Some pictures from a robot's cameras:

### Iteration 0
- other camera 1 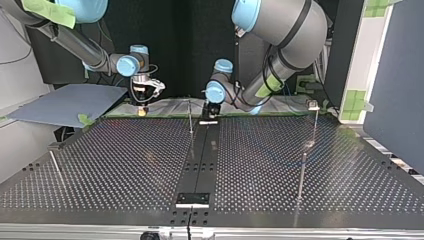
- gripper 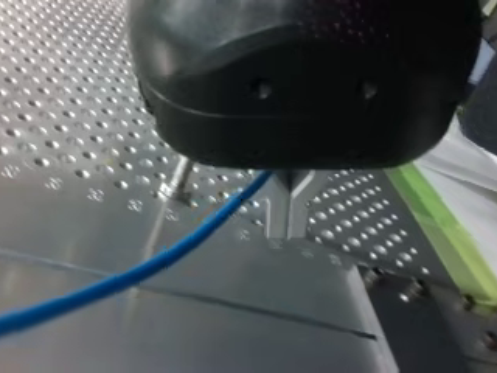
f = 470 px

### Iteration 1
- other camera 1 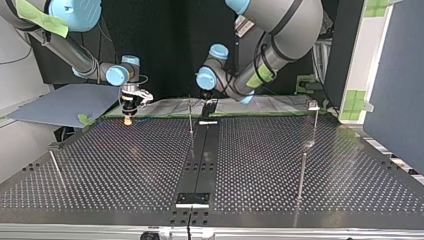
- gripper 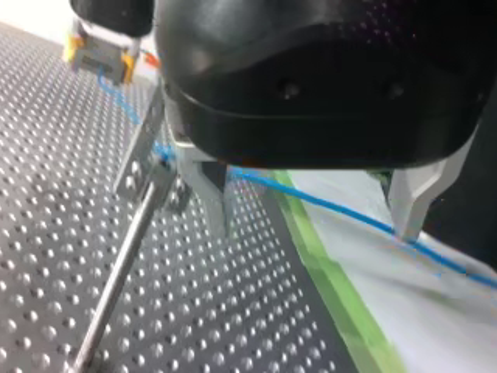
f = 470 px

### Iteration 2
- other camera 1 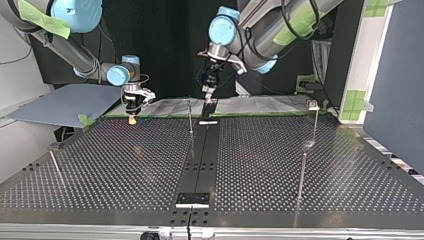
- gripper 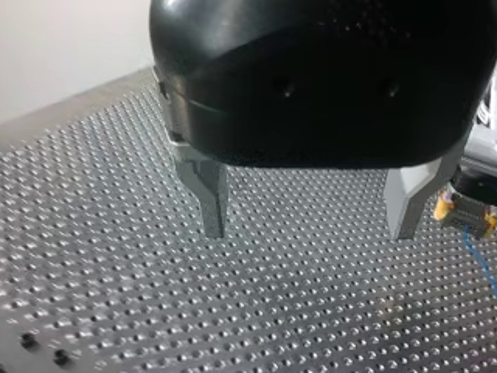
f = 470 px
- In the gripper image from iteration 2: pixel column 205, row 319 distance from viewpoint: 423mm
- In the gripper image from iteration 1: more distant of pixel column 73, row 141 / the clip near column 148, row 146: Pixel column 73, row 141
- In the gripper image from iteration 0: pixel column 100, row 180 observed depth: 249mm
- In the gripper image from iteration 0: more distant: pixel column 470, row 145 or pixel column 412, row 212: Pixel column 470, row 145
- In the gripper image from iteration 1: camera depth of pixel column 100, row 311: 234mm
